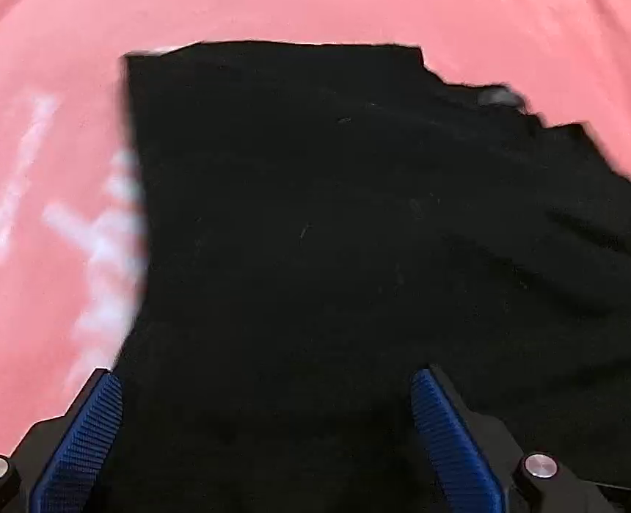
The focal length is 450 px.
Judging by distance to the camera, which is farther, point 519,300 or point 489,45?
point 489,45

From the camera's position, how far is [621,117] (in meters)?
0.43

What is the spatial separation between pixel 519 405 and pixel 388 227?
0.08 metres

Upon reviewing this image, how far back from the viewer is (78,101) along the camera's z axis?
0.19 metres

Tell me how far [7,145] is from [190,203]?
0.327ft

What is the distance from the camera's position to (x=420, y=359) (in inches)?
5.72

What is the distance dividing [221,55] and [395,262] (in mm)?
132

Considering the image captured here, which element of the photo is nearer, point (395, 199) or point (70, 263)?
point (70, 263)

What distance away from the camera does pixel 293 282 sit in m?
0.15

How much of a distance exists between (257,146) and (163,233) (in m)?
0.05

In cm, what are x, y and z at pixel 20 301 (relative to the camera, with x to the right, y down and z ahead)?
(-10.1, 1.6, 13.2)

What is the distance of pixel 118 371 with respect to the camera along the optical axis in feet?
0.41

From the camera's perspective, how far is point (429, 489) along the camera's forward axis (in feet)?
0.41

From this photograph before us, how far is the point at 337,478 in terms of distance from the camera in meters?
0.12

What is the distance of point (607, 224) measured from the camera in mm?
214

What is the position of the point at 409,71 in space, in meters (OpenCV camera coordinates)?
(0.053, -0.101, 0.232)

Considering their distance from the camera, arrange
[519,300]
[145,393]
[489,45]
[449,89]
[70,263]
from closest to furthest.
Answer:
[145,393] < [70,263] < [519,300] < [449,89] < [489,45]
